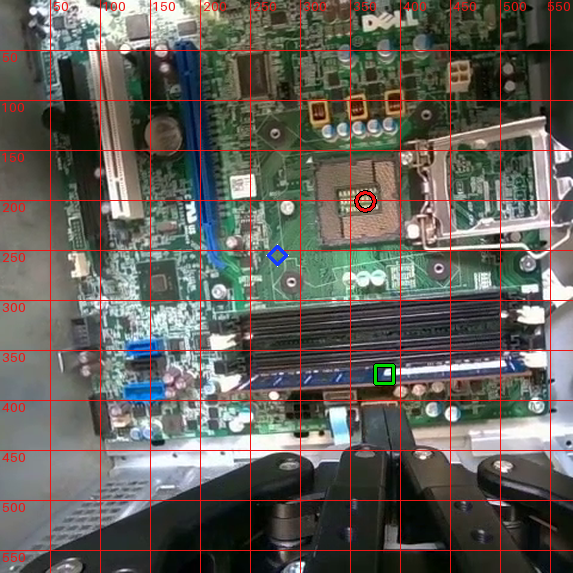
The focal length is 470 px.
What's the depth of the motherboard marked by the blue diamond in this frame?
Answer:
9.6 inches
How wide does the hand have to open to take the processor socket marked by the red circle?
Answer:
1.6 inches
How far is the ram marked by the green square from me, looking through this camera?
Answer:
8.6 inches
